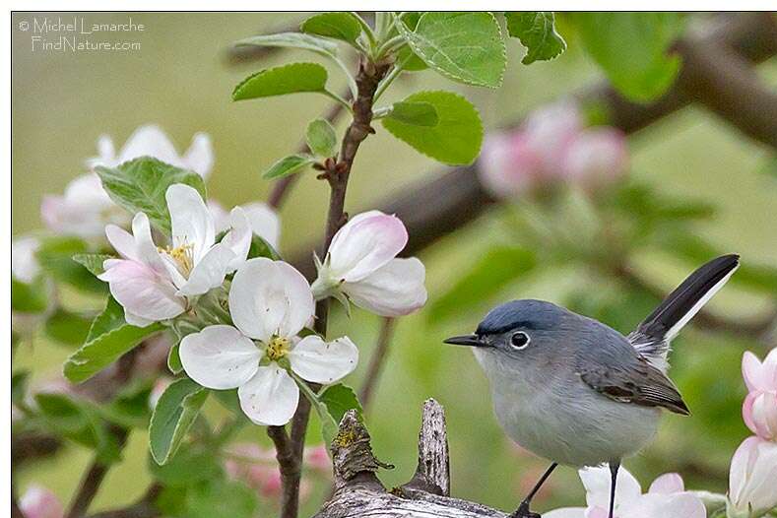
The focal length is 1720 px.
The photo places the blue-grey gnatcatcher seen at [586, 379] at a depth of 48.2 cm.
